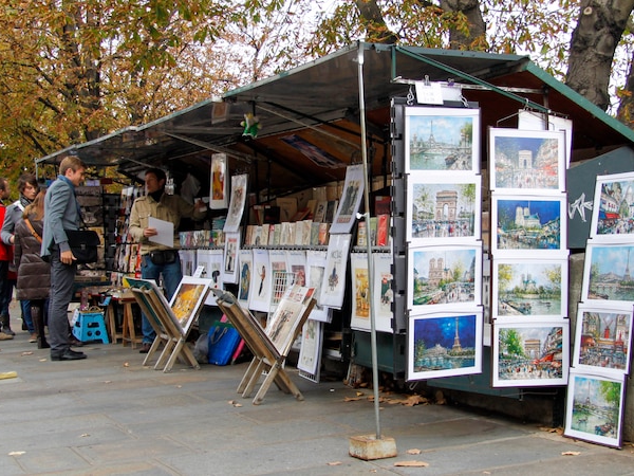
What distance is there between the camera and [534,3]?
497 inches

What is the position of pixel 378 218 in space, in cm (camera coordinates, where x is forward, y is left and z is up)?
(646, -48, 15)

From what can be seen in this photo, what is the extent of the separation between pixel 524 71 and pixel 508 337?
178 cm

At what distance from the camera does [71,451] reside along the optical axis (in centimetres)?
532

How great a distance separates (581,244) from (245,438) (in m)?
2.66

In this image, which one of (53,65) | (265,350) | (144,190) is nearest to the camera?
(265,350)

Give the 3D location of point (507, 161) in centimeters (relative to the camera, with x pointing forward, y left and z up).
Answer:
(545, -124, 50)

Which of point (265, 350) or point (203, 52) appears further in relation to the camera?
point (203, 52)

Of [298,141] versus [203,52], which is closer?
[298,141]

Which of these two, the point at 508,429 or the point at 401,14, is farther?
the point at 401,14

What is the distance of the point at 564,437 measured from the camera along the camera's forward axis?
534 centimetres

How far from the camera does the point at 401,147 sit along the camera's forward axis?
5.22m

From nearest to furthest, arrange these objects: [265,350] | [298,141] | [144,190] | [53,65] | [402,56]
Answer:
[402,56] → [265,350] → [298,141] → [144,190] → [53,65]

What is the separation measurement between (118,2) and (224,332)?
553 centimetres

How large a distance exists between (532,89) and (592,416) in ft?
7.53

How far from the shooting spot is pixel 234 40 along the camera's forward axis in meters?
21.6

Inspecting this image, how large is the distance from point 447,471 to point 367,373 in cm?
267

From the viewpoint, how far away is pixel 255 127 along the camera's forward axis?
747 centimetres

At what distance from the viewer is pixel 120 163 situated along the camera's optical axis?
1231 cm

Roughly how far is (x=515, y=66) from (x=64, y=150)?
761 centimetres

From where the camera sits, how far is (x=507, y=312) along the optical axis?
5388mm

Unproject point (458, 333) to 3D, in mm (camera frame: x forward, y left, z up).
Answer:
(5347, -902, -612)

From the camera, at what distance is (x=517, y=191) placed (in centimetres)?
544
